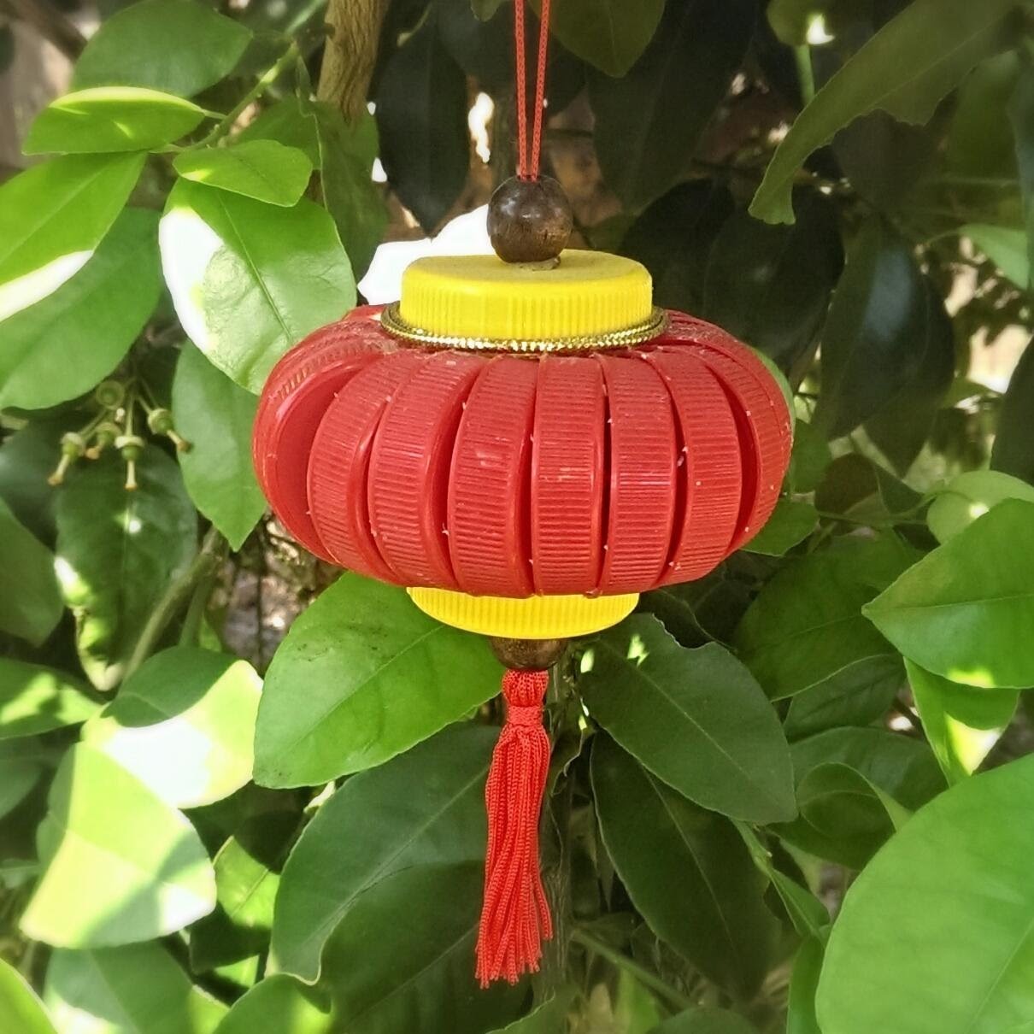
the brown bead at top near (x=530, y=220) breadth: 1.3 centimetres
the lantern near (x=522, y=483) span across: 7.7 centimetres
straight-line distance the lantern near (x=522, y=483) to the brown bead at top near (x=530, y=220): 4.3 centimetres
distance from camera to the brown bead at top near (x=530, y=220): 24.3 centimetres
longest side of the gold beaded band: 4.3 centimetres
